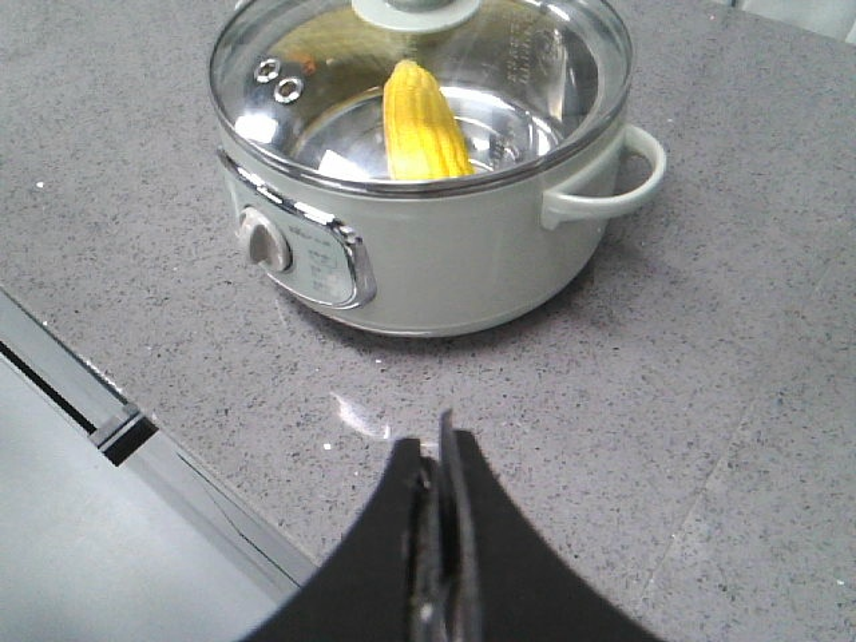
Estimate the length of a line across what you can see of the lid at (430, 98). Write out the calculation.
Actual size ≈ 22.0 cm
Opposite edges: (214, 98), (623, 98)
Size in the image = 623 - 214 = 409 px
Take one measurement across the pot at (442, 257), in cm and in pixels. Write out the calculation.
Actual size ≈ 23.1 cm
Opposite edges: (224, 167), (664, 167)
Size in the image = 664 - 224 = 440 px
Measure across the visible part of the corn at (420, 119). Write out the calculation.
Actual size ≈ 4.4 cm
Opposite edges: (384, 124), (452, 115)
Size in the image = √((452 - 384)² + (124 - 115)²) = 69 px
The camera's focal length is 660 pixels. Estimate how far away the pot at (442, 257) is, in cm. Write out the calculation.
Distance = focal length × actual size / size in the image = 660 × 23.1 / 440 = 34.7 cm
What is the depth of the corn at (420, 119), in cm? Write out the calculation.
Distance = focal length × actual size / size in the image = 660 × 4.4 / 69 = 42.1 cm
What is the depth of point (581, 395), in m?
0.39
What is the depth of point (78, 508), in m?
1.23
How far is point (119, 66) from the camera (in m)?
0.63
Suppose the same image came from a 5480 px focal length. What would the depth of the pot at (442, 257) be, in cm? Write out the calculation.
Distance = focal length × actual size / size in the image = 5480 × 23.1 / 440 = 287.7 cm
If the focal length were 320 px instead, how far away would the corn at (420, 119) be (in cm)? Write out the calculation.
Distance = focal length × actual size / size in the image = 320 × 4.4 / 69 = 20.4 cm
